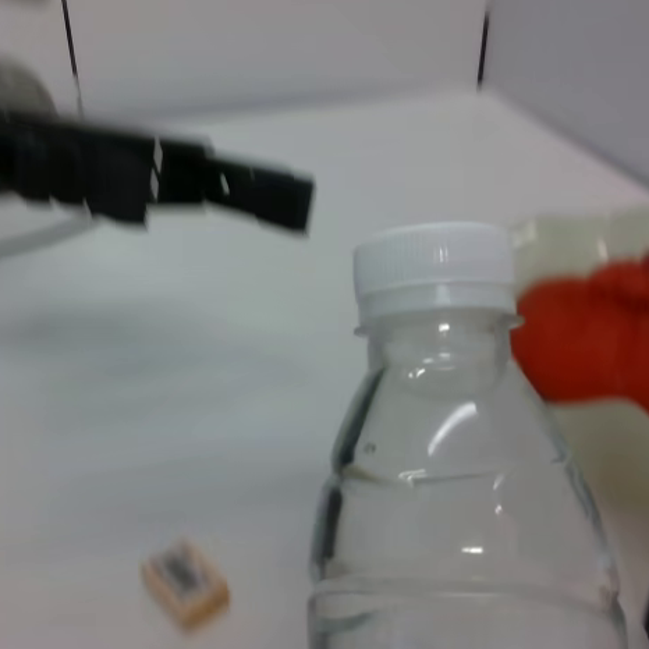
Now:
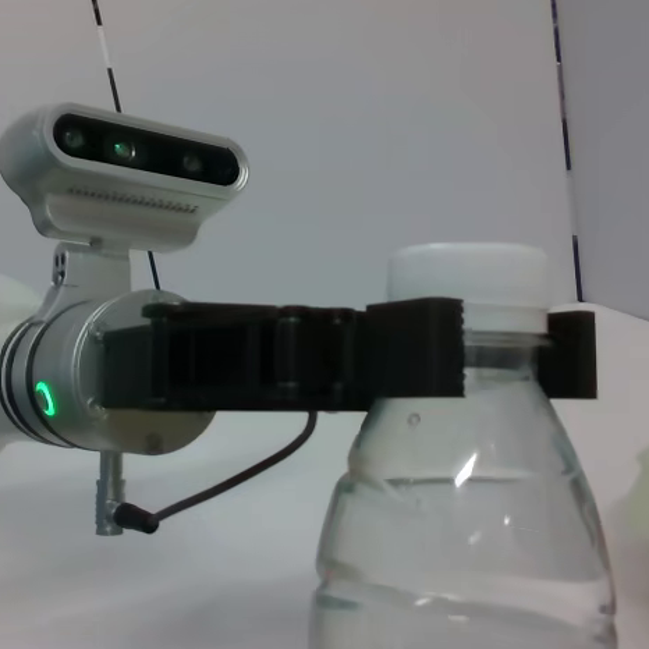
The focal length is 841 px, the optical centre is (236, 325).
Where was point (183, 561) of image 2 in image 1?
[66, 303]
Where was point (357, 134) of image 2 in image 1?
out of view
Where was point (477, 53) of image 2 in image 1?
out of view
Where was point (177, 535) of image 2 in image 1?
[64, 279]
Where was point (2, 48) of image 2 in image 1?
out of view
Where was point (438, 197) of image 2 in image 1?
out of view
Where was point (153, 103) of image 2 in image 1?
out of view
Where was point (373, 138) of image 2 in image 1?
out of view
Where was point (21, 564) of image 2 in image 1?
out of view
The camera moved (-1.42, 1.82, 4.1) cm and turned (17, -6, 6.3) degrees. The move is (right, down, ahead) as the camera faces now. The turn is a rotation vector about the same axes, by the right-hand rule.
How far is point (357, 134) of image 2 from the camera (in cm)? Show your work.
Match in image 1: out of view, so can't triangulate
Depth ≈ 75.9 cm
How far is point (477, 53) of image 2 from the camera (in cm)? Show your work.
Match in image 1: out of view, so can't triangulate
Depth ≈ 75.4 cm
